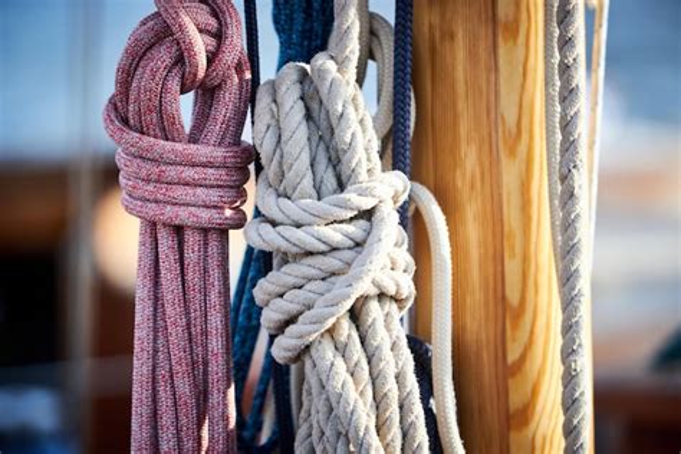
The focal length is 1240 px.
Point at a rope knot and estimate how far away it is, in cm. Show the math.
Position in the image: (329, 257)
Endpoints: (263, 323), (407, 180)
Span in pixels = sqrt((407 - 263)**2 + (323 - 180)**2) = 203 px
Physical span ~ 12.0 cm
Distance from the camera = focal length * physical span / span in pixels = 1240 * 12.0 / 203 = 73.3 cm
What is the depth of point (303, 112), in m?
0.75
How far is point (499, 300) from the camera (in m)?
0.80
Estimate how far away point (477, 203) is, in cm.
80.5
